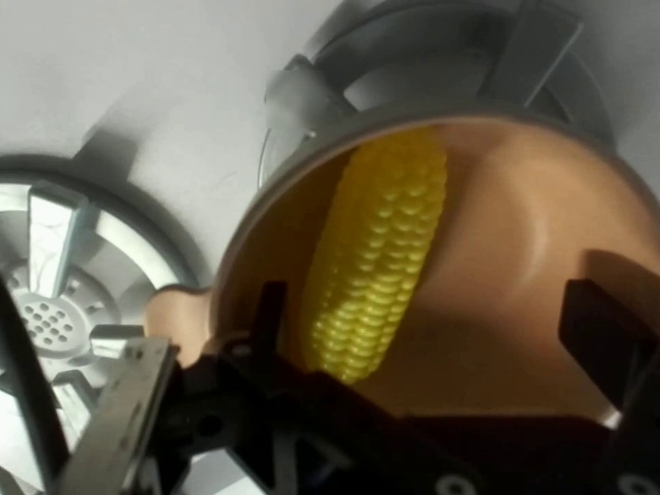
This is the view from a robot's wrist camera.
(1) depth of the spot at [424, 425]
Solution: 0.090 m
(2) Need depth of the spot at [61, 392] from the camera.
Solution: 0.220 m
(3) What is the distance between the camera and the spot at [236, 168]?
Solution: 0.193 m
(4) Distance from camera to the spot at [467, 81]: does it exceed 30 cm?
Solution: No
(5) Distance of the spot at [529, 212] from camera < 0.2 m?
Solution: Yes
